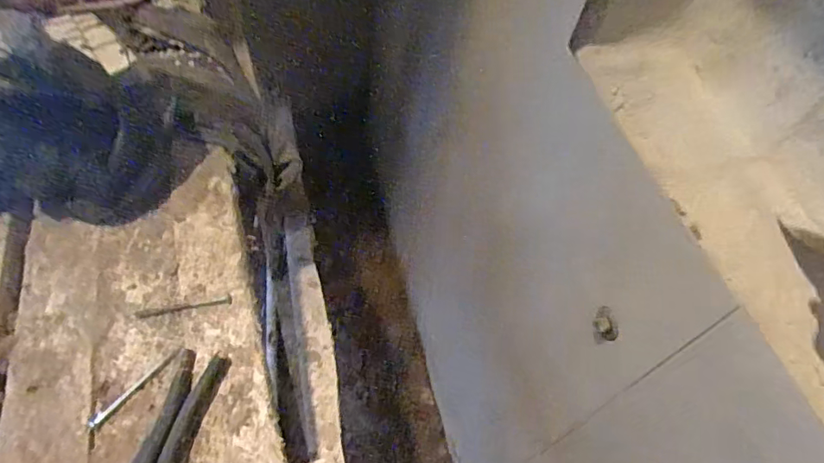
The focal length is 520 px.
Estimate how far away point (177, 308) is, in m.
0.419
